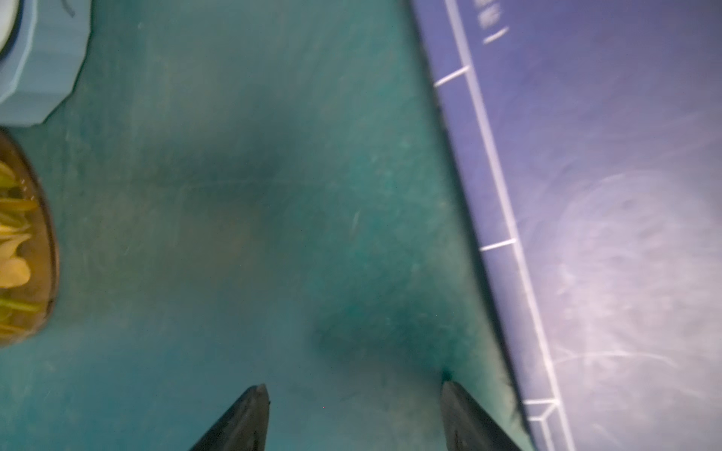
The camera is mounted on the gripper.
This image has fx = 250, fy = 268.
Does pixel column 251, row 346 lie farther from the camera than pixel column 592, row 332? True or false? True
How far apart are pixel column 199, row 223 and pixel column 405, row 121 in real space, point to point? Around 0.101 m.
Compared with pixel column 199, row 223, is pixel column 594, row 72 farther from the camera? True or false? False
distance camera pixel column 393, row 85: I'd estimate 0.085 m.
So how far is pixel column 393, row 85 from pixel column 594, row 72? approx 0.055 m
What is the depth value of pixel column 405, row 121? Roughly 0.086 m.
